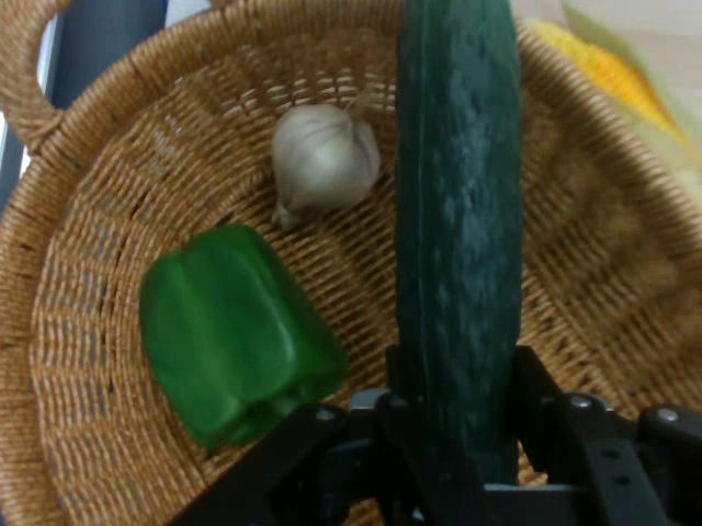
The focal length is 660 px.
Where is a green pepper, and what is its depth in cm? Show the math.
Position in the image: (237, 334)
Endpoints: (157, 379), (302, 292)
Apparent size = √((302 - 157)² + (379 - 292)²) = 169 px
Actual size ≈ 6.5 cm
Depth = focal length × actual size / apparent size = 660 × 6.5 / 169 = 25.4 cm
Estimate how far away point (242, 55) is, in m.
0.278
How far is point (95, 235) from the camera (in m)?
0.295
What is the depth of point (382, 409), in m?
0.131
